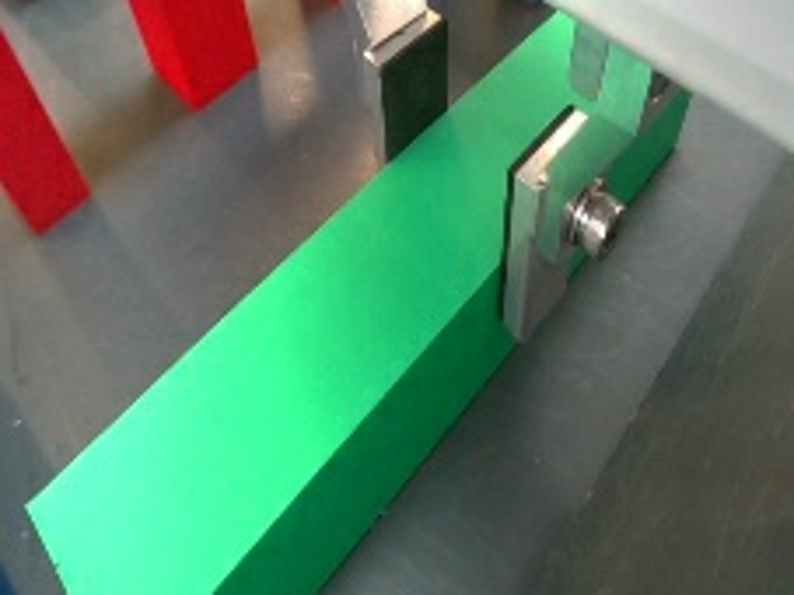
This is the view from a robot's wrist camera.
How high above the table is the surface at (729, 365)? 25 mm
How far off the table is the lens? 133 mm
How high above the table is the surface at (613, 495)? 17 mm
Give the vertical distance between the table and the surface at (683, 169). 0 mm
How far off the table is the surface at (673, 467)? 25 mm
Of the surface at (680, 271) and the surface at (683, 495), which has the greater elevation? the surface at (683, 495)
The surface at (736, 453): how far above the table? 33 mm
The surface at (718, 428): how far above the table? 29 mm
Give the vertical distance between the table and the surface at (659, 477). 23 mm
